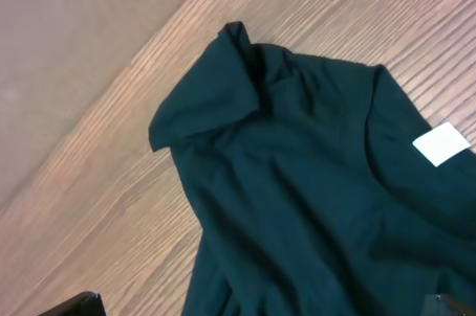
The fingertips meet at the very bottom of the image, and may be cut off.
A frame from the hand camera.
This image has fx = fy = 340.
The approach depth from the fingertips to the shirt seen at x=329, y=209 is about 21.2 cm.
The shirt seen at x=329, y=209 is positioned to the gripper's right.
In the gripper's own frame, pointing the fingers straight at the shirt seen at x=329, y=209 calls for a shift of 6.2 cm to the right and 8.2 cm down.
